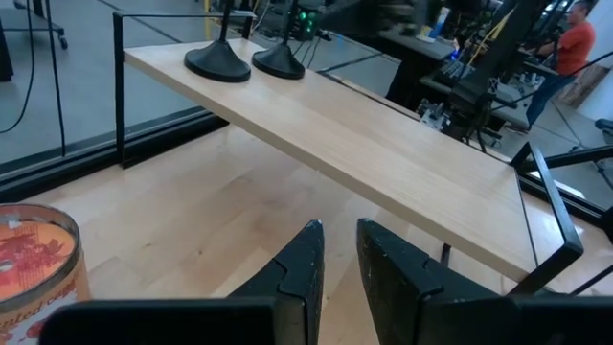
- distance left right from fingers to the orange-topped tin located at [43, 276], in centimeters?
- 17.5 cm left.
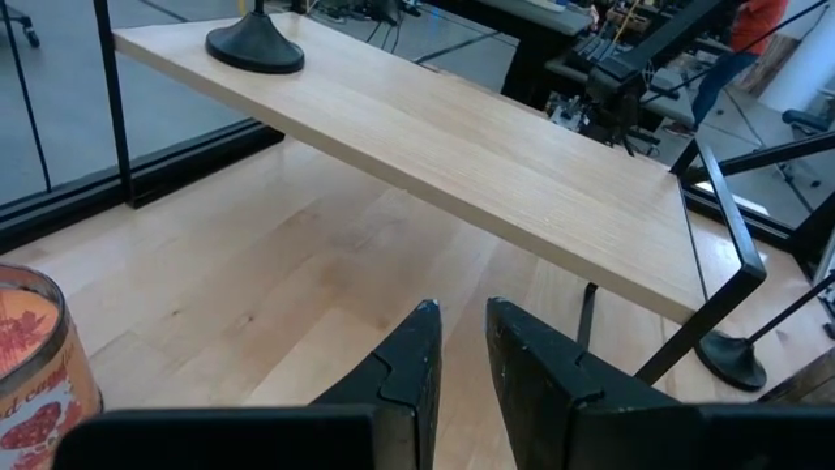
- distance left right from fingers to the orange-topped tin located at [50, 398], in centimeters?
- 17.3 cm left.
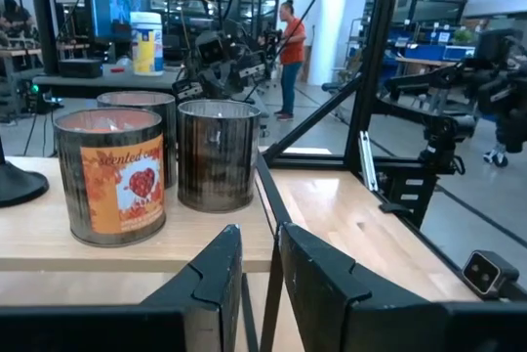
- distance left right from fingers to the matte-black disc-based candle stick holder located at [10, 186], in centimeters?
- 21.1 cm left.
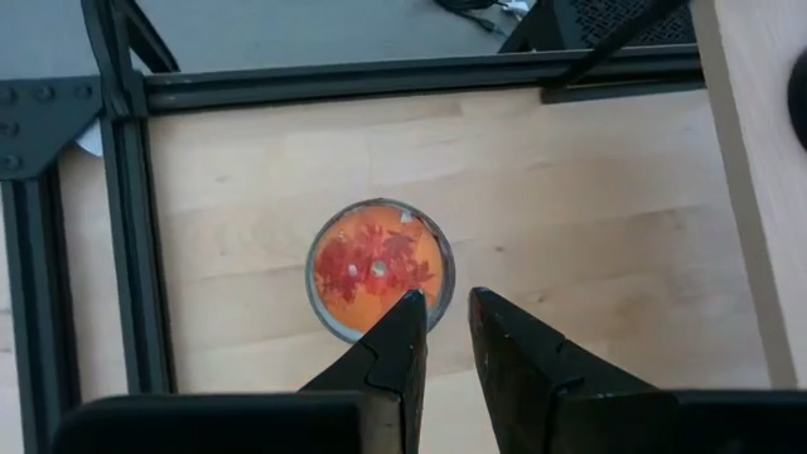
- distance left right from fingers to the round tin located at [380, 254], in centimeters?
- 2.5 cm left.
